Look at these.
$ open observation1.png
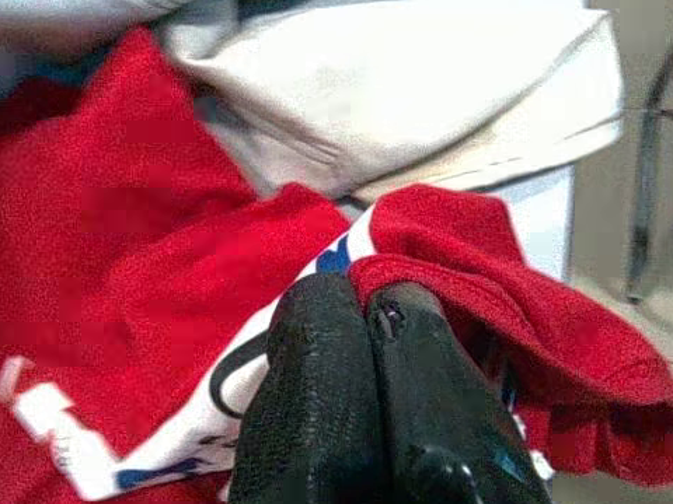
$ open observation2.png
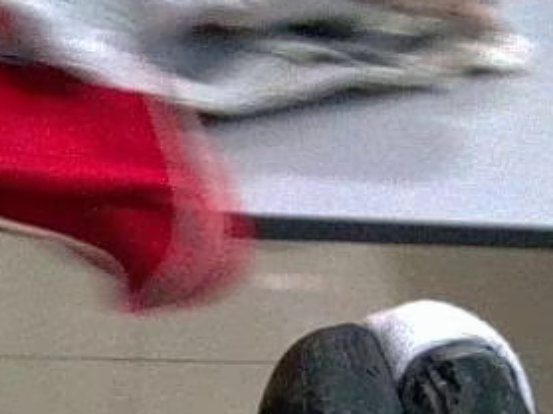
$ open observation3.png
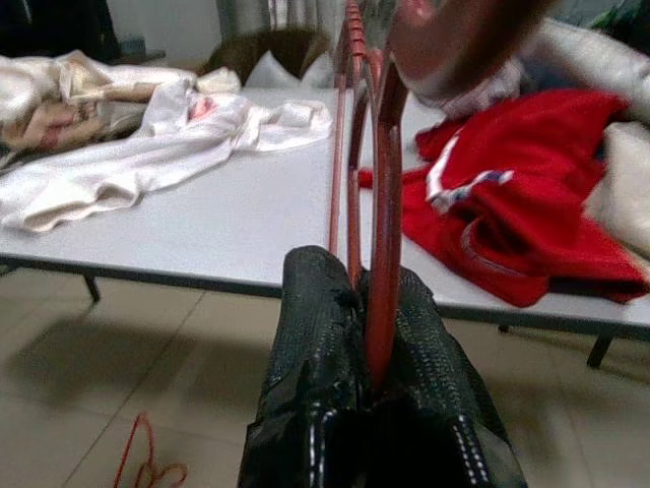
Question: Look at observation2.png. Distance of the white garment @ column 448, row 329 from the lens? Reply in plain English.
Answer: Around 3 inches.

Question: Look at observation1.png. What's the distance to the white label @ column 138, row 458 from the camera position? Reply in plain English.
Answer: Roughly 7 inches.

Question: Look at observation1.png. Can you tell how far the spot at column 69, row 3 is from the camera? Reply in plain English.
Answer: The spot at column 69, row 3 sits about 8 inches away.

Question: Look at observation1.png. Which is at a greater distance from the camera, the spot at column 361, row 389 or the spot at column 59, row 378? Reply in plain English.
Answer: The spot at column 59, row 378 lies farther out.

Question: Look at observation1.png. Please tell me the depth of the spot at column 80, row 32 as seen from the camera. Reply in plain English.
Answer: It's about 9 inches away.

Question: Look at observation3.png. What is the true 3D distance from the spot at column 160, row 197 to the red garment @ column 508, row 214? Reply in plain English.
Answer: 15 inches

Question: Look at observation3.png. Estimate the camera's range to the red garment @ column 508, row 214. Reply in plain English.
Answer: 11 inches.

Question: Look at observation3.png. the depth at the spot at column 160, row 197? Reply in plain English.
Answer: 19 inches from the camera.

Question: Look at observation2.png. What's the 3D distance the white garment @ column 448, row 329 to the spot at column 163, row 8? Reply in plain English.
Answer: Close to 15 inches.

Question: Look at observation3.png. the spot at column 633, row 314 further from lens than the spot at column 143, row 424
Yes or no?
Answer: No

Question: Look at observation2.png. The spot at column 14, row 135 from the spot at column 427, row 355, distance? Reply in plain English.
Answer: About 13 inches, straight-line.

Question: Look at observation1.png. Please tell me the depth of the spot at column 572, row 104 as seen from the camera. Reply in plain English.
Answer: 11 inches or so.

